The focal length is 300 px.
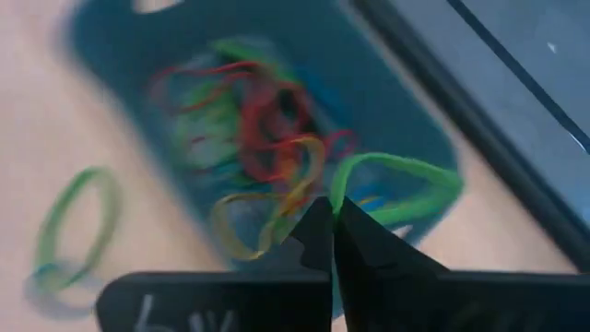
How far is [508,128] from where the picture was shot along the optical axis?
0.275m

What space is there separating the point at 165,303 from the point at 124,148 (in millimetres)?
212

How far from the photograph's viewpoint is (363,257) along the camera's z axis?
65 millimetres

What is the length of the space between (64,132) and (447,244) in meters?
0.303

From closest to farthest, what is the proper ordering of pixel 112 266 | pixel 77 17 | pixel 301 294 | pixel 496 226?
pixel 301 294, pixel 112 266, pixel 77 17, pixel 496 226

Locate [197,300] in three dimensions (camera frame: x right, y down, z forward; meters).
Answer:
(-0.011, 0.015, 0.034)

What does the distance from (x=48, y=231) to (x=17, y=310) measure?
47 mm

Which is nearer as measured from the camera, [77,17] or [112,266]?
[112,266]

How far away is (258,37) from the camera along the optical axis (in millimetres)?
243

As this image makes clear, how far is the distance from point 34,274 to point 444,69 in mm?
353

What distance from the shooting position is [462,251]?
0.243 m

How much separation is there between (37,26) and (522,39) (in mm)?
452

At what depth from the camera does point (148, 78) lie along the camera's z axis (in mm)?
221

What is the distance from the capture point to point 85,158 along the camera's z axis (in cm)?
20.7

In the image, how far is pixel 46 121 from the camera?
20.8cm

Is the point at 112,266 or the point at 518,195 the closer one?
the point at 112,266

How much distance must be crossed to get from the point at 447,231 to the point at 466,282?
24.0 centimetres

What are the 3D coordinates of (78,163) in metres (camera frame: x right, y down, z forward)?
(-0.149, -0.002, 0.205)

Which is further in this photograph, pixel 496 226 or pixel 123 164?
pixel 496 226

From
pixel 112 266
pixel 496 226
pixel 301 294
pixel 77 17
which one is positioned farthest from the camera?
pixel 496 226

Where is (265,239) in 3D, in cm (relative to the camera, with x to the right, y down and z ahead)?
(-2.0, 5.2, 21.2)

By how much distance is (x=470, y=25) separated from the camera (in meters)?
0.307

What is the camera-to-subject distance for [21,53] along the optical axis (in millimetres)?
217
